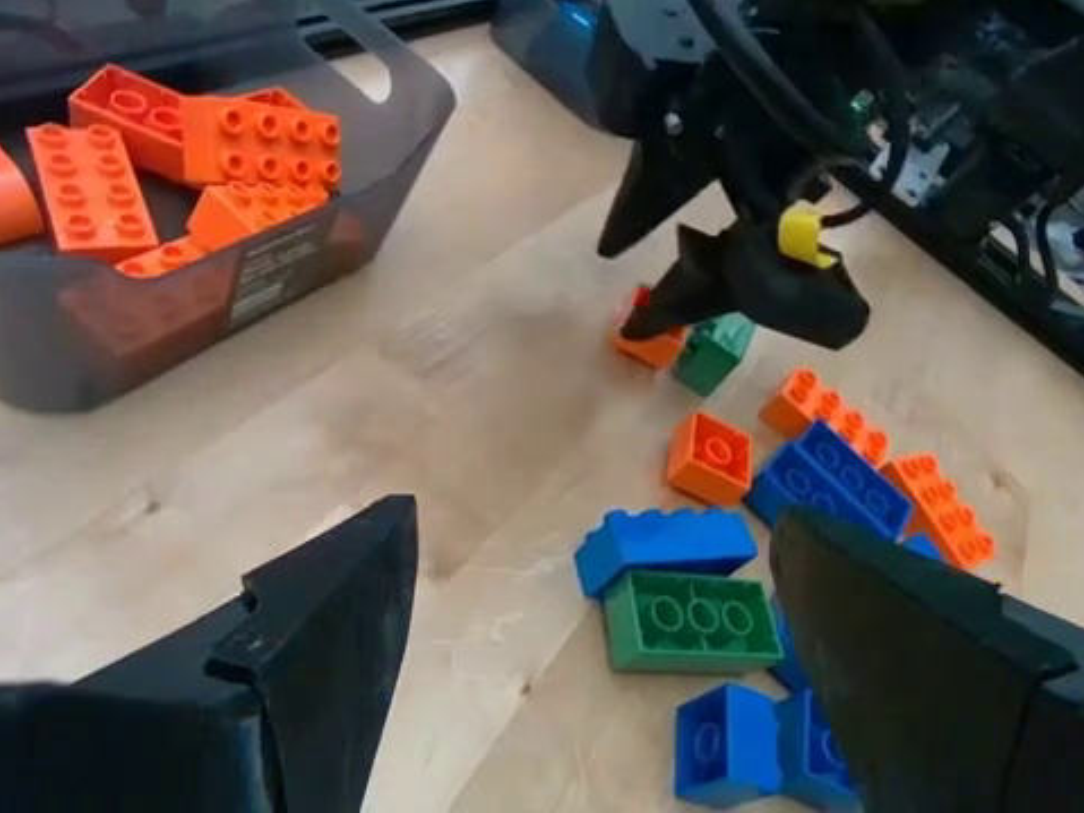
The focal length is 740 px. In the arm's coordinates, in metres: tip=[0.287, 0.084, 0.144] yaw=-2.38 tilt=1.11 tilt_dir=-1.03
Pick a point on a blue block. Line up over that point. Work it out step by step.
Blue block: at (727, 730)
Spot straight below the gripper: (355, 785)
Error right in the image ~ 0.114 m
Error up in the image ~ 0.021 m
Image right, in the arm's axes = (cos(yaw), sin(yaw)) = (cos(-2.38), sin(-2.38)) = (-0.724, -0.690)
Image up, in the arm's axes = (-sin(yaw), cos(yaw)) = (0.690, -0.724)
Move = error right * image right + error up * image up = 0.114 * (-0.724, -0.690) + 0.021 * (0.690, -0.724) = (-0.068, -0.094) m
New position = tip + move = (0.287, 0.084) + (-0.068, -0.094) = (0.219, -0.010) m
Distance to move = sqrt((-0.068)**2 + (-0.094)**2) = 0.116 m
Lined up before moving (within 0.02 m)? 0.116 >= 0.02, so no
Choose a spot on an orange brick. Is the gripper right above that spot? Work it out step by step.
Orange brick: at (711, 451)
Spot straight below the gripper: (355, 785)
Error right in the image ~ 0.137 m
Error up in the image ~ 0.149 m
Image right, in the arm's axes = (cos(yaw), sin(yaw)) = (cos(-2.38), sin(-2.38)) = (-0.724, -0.690)
Image up, in the arm's axes = (-sin(yaw), cos(yaw)) = (0.690, -0.724)
Move = error right * image right + error up * image up = 0.137 * (-0.724, -0.690) + 0.149 * (0.690, -0.724) = (0.004, -0.202) m
New position = tip + move = (0.287, 0.084) + (0.004, -0.202) = (0.291, -0.118) m
Distance to move = sqrt(0.004**2 + (-0.202)**2) = 0.202 m
Lined up (within 0.02 m)? 0.202 >= 0.02, so no
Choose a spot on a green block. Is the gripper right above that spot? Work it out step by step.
Green block: at (691, 621)
Spot straight below the gripper: (355, 785)
Error right in the image ~ 0.110 m
Error up in the image ~ 0.062 m
Image right, in the arm's axes = (cos(yaw), sin(yaw)) = (cos(-2.38), sin(-2.38)) = (-0.724, -0.690)
Image up, in the arm's axes = (-sin(yaw), cos(yaw)) = (0.690, -0.724)
Move = error right * image right + error up * image up = 0.110 * (-0.724, -0.690) + 0.062 * (0.690, -0.724) = (-0.037, -0.121) m
New position = tip + move = (0.287, 0.084) + (-0.037, -0.121) = (0.250, -0.037) m
Distance to move = sqrt((-0.037)**2 + (-0.121)**2) = 0.127 m
Lined up (within 0.02 m)? 0.127 >= 0.02, so no
